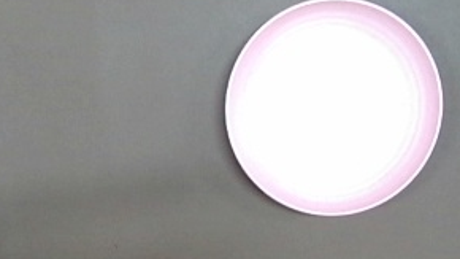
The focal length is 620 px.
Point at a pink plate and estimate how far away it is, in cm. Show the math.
Location: (335, 107)
Edge pixels: (226, 117), (441, 96)
Size in the image = sqrt((441 - 226)**2 + (117 - 96)**2) = 216 px
Real size ~ 19.8 cm
Distance = focal length * real size / size in the image = 620 * 19.8 / 216 = 56.8 cm
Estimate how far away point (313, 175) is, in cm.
58.3
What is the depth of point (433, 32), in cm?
57.1
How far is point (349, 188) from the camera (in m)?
0.582
